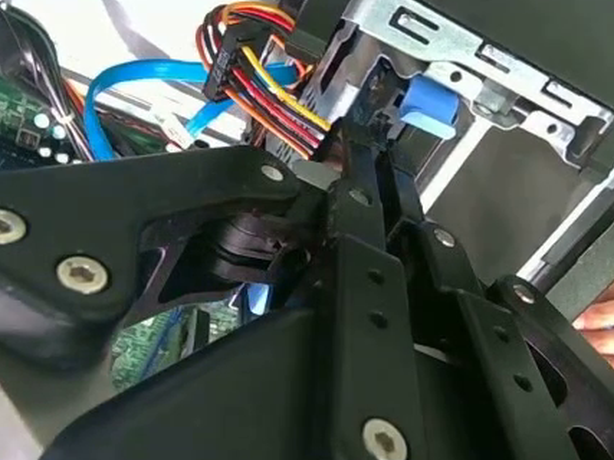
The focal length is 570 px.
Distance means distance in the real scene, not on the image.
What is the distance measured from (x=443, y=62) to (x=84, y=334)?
11.9 centimetres

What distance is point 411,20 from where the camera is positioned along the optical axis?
0.134 m

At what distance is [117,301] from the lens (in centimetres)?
7.0

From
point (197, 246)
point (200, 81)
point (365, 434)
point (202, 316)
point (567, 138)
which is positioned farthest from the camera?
point (202, 316)

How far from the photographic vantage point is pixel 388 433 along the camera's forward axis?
66 mm

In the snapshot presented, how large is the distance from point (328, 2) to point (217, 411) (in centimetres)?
9.9

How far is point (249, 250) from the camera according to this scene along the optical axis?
11.2 cm

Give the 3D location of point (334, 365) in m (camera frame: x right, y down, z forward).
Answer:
(0.003, 0.017, 0.072)

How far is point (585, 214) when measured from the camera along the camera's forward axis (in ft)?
0.573

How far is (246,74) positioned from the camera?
6.38 inches

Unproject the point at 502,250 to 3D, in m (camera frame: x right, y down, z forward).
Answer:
(0.076, 0.008, 0.220)

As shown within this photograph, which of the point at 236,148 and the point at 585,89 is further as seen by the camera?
the point at 585,89

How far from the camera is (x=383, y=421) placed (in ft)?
0.219

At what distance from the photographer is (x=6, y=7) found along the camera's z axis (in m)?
0.231

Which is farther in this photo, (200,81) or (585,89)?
(200,81)

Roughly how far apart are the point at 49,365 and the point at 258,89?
11.1 cm

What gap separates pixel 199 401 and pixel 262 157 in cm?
5.7

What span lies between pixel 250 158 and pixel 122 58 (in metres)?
0.231

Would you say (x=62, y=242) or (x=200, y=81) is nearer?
(x=62, y=242)

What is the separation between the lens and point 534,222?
0.676 ft

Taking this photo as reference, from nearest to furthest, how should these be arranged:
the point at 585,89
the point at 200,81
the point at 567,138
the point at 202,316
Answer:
the point at 585,89 → the point at 567,138 → the point at 200,81 → the point at 202,316

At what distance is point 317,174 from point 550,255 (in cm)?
9.7

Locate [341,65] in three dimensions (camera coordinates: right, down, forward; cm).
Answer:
(1.2, -5.5, 18.7)
